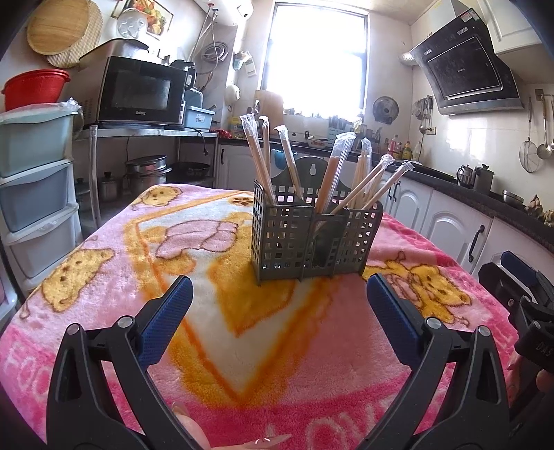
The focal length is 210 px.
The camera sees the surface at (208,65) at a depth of 58.4 inches.
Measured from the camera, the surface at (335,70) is 72.3 inches away.
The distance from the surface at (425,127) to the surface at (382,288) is 85.3 inches.
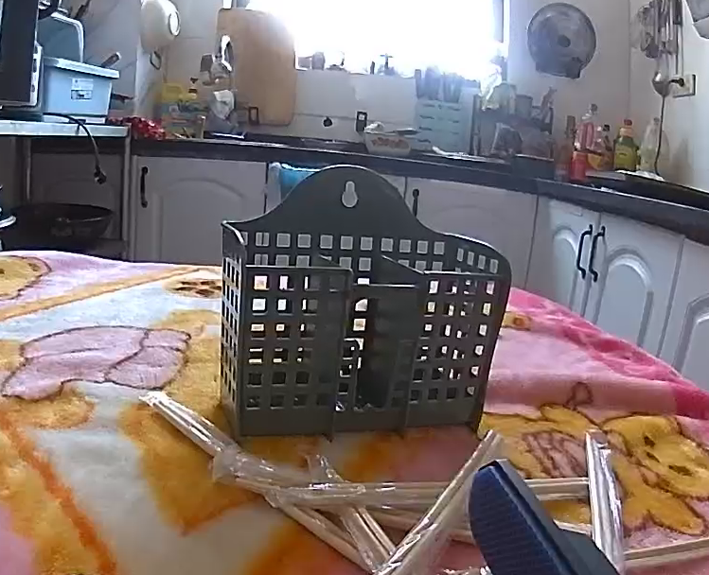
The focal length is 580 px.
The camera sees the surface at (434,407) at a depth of 14.9 inches.
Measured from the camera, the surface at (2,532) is 8.1 inches away.
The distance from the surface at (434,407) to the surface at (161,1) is 79.3 inches.
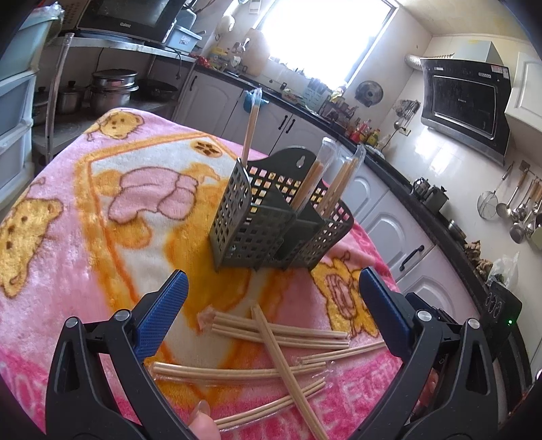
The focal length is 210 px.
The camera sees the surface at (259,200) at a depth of 11.5 inches.
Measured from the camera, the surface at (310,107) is 71.9 inches away.
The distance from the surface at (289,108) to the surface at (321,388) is 61.8 inches.
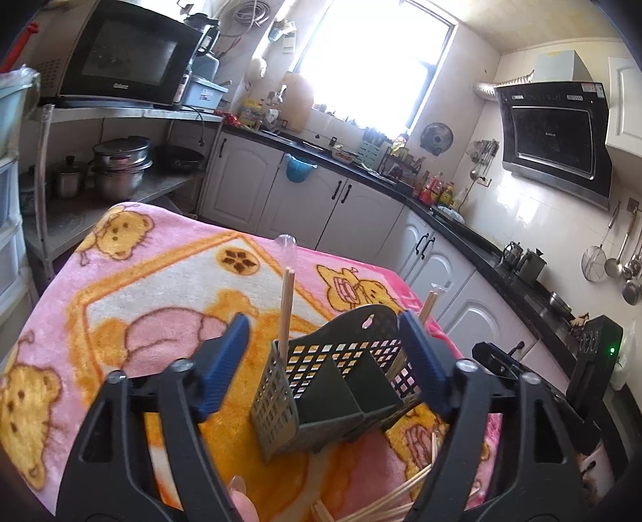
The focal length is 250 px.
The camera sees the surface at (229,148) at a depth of 52.3 inches.
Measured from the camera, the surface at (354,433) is 8.6 inches away.
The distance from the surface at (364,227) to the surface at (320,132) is 34.7 inches.
